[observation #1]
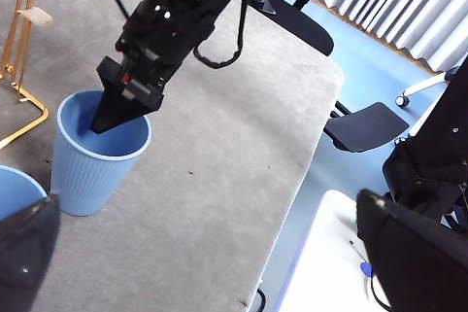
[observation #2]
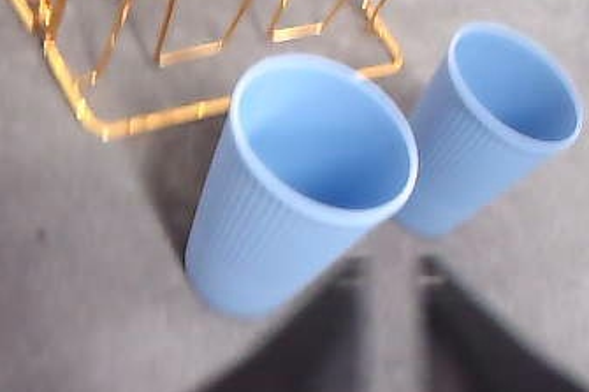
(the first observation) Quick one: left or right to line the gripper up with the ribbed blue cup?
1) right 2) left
2
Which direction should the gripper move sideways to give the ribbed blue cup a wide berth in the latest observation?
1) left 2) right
1
